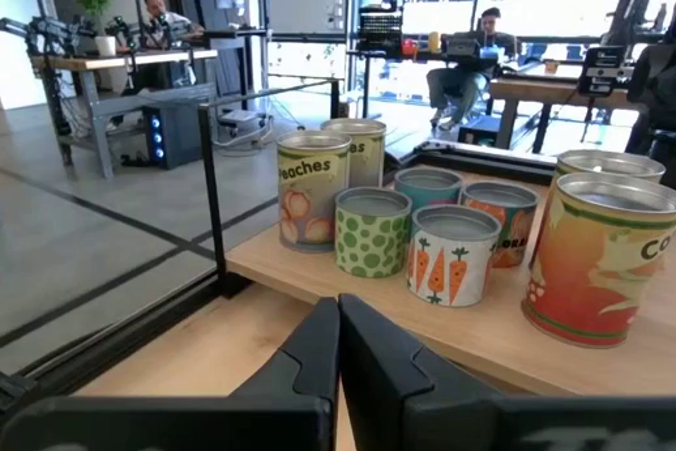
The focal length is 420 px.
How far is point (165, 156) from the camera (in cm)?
323.1
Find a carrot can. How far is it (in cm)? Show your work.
Location: (456, 230)
Edge pixels: (447, 306), (458, 205)
Apparent span = √((458 − 447)² + (306 − 205)²) = 102 px
Real span ≈ 8.0 cm
Distance from the camera = focal length × real span ÷ apparent span = 420 × 8.0 ÷ 102 = 32.9 cm
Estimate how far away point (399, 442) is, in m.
0.061
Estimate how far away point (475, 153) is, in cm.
77.7
